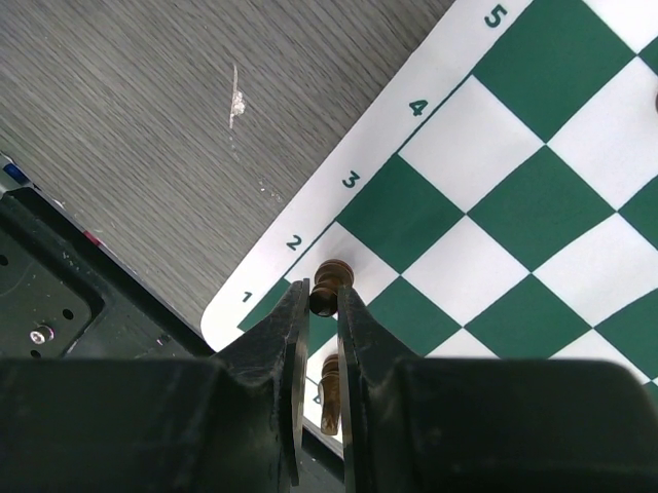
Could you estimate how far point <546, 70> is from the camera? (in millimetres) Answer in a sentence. That's 134 mm.
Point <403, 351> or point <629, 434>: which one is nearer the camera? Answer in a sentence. Point <629, 434> is closer.
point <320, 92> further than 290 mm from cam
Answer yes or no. no
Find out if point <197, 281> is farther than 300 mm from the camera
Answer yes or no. no
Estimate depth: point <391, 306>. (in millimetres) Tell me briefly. Somewhere near 178 mm.
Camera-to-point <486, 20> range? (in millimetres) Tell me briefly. 131 mm or so.
